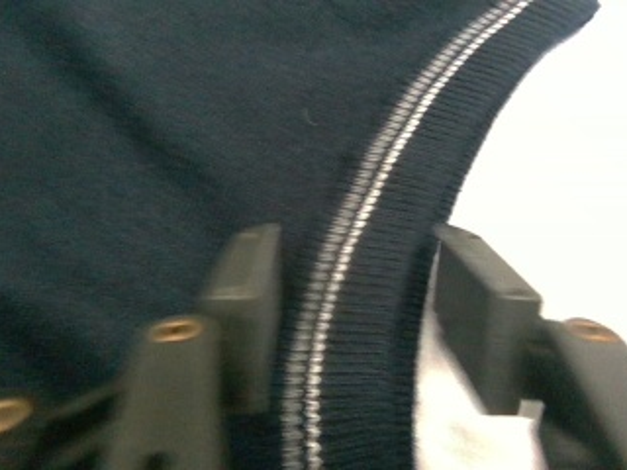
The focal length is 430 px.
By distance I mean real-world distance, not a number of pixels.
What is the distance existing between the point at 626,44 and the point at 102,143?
0.180 metres

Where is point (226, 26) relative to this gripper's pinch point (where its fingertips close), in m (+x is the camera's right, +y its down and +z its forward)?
(-0.035, -0.067, 0.011)

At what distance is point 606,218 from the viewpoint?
0.131m

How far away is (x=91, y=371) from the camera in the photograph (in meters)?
0.092

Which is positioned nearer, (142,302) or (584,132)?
(142,302)

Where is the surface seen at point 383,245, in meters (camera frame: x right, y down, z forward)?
(0.015, 0.002, 0.091)

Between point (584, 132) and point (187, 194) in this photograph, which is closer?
point (187, 194)

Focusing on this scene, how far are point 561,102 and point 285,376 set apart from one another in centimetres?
13.3

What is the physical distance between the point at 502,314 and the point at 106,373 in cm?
8.0

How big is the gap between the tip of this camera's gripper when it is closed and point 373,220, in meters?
0.024

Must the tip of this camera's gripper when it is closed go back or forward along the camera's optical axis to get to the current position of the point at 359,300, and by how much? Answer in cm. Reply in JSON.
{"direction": "back", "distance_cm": 2.4}

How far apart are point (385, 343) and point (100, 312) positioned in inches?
2.48

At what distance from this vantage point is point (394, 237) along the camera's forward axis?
0.301 ft

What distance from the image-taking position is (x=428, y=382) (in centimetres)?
9.2

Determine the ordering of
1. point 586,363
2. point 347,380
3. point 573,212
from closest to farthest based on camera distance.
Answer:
1. point 586,363
2. point 347,380
3. point 573,212

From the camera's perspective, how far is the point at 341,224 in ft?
0.297

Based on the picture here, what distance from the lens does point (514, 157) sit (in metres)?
0.140

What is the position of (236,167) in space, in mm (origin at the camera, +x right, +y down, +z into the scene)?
(-18, -16, 101)

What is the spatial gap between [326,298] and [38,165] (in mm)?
84

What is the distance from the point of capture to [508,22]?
104mm

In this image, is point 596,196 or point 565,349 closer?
point 565,349

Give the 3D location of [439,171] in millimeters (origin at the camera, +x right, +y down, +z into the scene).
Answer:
(29, -15, 97)

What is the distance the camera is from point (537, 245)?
12.5 cm

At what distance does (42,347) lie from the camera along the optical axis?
94 millimetres

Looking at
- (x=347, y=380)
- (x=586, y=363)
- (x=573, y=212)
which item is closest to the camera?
(x=586, y=363)

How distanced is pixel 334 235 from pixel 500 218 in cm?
6.1

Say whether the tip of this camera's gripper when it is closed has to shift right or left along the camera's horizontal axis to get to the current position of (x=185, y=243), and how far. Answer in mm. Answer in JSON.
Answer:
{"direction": "left", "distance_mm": 39}
